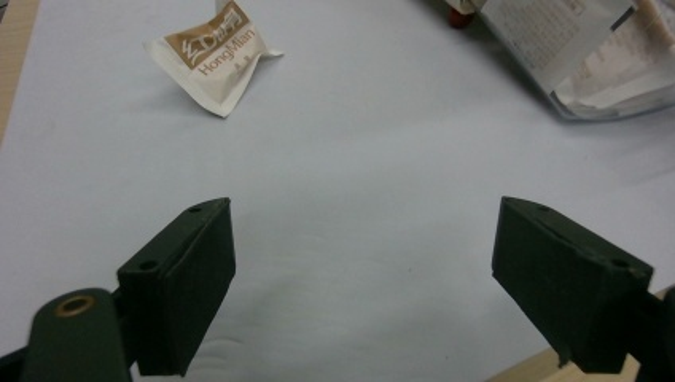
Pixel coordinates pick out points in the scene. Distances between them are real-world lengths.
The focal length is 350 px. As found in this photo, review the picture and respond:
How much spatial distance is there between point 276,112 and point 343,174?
0.051 metres

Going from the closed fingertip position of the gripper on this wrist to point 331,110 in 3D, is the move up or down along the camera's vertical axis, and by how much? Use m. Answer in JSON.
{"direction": "up", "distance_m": 0.048}

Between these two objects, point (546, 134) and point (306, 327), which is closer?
point (306, 327)

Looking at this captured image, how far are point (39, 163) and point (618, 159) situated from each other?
0.259 m

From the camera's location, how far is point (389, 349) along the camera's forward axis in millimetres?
106

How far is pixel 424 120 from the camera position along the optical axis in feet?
0.565

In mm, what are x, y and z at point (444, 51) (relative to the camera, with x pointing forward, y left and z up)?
(214, -67, 87)

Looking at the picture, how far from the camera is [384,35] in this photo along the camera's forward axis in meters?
0.223

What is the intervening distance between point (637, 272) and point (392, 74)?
16.0 cm

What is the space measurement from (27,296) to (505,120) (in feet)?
0.684

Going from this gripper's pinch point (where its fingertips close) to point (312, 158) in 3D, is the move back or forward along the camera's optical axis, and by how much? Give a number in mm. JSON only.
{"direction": "forward", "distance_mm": 40}

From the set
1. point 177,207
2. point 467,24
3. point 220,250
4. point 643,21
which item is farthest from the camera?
point 467,24

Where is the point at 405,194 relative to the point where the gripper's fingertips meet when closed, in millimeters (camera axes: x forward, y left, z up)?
(29, -18, 6)

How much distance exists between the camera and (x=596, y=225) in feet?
0.450

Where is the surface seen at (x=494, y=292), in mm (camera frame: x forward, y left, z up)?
(118, -54, -35)

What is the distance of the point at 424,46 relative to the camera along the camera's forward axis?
0.711 feet

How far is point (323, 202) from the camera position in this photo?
138mm

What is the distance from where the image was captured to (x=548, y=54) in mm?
168

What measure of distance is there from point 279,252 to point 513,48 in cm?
16.4

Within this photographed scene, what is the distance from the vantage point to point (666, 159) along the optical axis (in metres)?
0.162

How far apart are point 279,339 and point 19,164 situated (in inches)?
5.31

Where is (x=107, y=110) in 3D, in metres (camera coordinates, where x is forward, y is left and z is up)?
(0.168, 0.113, 0.040)

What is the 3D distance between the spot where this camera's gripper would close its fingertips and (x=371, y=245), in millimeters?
19

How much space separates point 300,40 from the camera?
0.706 feet

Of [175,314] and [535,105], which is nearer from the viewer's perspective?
[175,314]

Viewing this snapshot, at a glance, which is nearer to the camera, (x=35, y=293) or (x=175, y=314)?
(x=175, y=314)

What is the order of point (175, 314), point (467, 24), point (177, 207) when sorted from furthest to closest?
point (467, 24) → point (177, 207) → point (175, 314)
